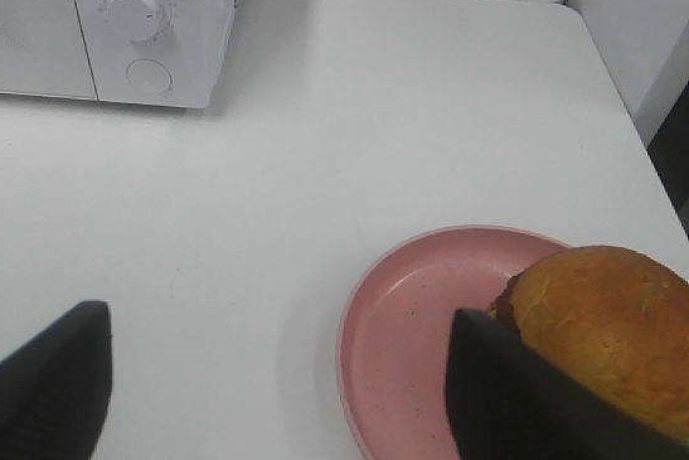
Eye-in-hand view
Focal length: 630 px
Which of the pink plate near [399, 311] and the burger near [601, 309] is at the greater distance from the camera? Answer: The pink plate.
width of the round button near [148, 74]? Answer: Approx. 1.4in.
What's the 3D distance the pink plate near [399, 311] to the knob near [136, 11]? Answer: Approx. 10.7in.
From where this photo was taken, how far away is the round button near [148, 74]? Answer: Approx. 19.7in.
